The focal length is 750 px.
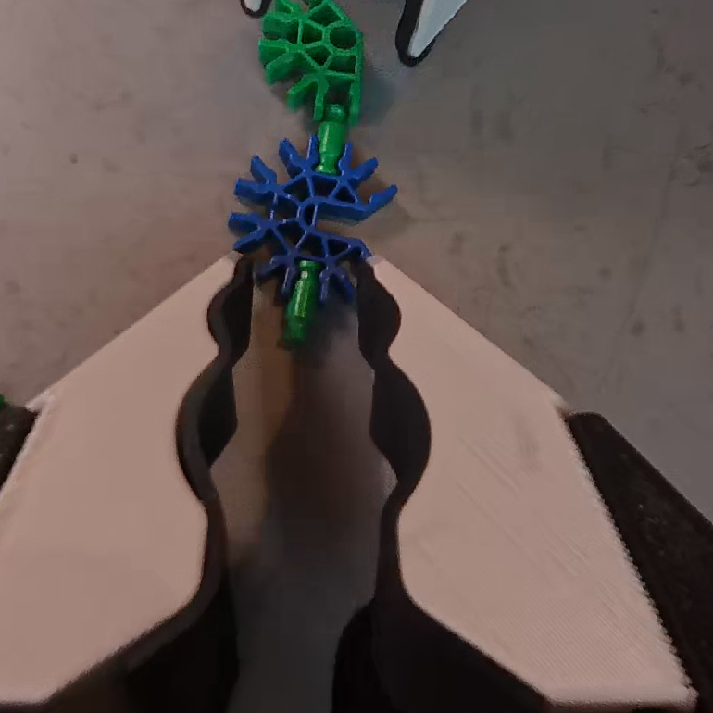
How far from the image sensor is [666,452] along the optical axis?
0.173m

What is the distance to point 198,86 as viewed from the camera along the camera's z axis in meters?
0.166

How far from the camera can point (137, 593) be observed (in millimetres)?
72

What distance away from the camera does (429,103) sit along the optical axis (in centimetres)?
17.8

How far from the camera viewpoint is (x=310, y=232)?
6.17 inches

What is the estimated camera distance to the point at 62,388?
9.9 centimetres

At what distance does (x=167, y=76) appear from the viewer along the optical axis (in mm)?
165

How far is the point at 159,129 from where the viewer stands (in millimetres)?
163
